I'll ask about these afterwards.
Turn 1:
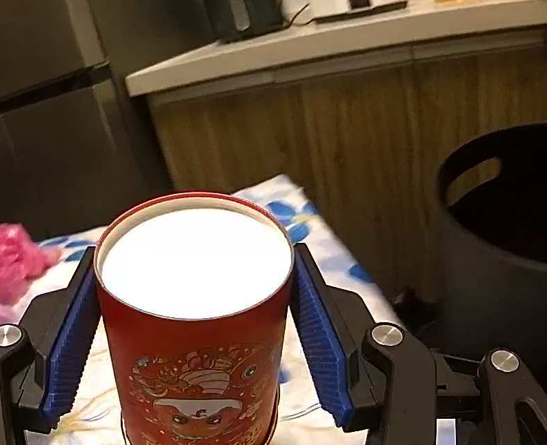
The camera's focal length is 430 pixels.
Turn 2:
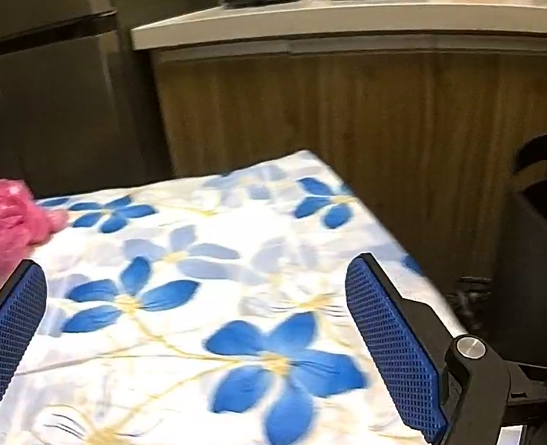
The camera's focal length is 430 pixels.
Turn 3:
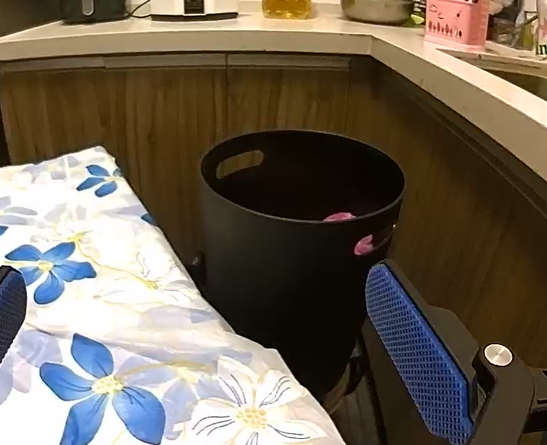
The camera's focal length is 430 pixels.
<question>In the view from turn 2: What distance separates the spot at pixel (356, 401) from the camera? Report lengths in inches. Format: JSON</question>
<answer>{"result_in": 8.7}</answer>
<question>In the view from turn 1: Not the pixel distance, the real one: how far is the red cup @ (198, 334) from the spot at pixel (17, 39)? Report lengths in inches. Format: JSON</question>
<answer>{"result_in": 39.6}</answer>
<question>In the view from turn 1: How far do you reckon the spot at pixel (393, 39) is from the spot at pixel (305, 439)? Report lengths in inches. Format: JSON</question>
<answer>{"result_in": 28.0}</answer>
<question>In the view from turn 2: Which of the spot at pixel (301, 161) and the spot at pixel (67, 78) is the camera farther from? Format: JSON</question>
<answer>{"result": "spot at pixel (67, 78)"}</answer>
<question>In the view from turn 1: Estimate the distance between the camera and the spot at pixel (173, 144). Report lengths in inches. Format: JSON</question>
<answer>{"result_in": 38.5}</answer>
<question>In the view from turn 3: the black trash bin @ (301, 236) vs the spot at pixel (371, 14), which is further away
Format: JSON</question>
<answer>{"result": "spot at pixel (371, 14)"}</answer>
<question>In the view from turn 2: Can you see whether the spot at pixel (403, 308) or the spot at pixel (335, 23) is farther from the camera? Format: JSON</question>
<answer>{"result": "spot at pixel (335, 23)"}</answer>
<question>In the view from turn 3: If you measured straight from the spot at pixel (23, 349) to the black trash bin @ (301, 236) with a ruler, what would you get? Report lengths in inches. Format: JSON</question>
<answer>{"result_in": 9.8}</answer>
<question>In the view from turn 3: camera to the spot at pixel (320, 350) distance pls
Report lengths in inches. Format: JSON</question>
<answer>{"result_in": 18.5}</answer>
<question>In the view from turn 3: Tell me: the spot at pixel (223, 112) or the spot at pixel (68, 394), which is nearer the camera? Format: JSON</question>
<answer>{"result": "spot at pixel (68, 394)"}</answer>
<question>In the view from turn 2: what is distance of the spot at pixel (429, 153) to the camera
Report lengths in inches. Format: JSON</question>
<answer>{"result_in": 32.3}</answer>
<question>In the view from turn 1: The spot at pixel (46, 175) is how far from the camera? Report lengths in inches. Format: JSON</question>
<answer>{"result_in": 38.3}</answer>
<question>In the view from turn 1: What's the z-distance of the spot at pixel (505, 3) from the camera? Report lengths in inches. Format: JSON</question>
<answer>{"result_in": 24.2}</answer>
